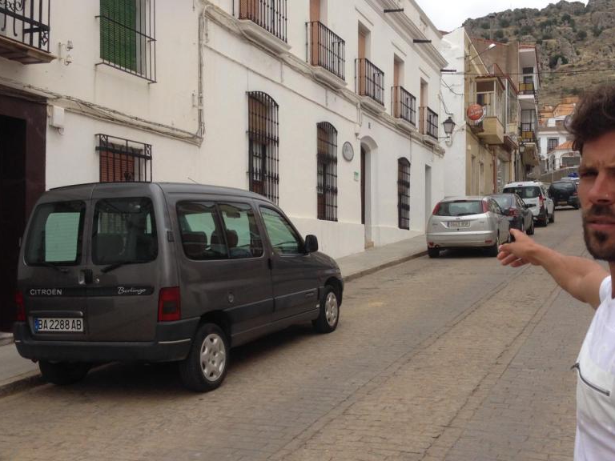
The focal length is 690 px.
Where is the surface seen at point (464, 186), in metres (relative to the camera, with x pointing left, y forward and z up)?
(-7.35, 31.90, 2.07)

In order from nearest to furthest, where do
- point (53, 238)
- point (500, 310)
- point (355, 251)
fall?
point (53, 238) < point (500, 310) < point (355, 251)

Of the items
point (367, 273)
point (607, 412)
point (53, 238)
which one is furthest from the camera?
point (367, 273)

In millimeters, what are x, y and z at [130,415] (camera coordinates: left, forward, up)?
(1407, 5514, -1472)

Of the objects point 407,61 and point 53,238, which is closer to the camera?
point 53,238

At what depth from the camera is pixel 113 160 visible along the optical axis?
967cm

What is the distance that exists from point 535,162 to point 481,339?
58252 mm

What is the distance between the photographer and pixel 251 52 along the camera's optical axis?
13347 millimetres

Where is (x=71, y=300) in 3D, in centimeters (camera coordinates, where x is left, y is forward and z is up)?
(204, 603, -61)

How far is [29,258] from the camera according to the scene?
6328 mm

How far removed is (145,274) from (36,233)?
1.29 metres

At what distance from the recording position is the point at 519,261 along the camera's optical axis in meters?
2.63

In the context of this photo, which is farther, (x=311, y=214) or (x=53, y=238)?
(x=311, y=214)

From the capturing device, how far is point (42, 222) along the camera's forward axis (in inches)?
251

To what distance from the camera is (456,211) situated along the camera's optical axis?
1714 centimetres

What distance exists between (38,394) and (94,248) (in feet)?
4.90

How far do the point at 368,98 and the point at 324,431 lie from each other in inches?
595

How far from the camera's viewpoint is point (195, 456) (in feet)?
14.8

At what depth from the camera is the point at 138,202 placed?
6.06 m

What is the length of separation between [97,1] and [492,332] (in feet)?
22.2

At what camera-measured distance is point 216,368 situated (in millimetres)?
6245

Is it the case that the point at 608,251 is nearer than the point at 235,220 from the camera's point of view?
Yes

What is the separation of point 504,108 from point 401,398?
36.5 m
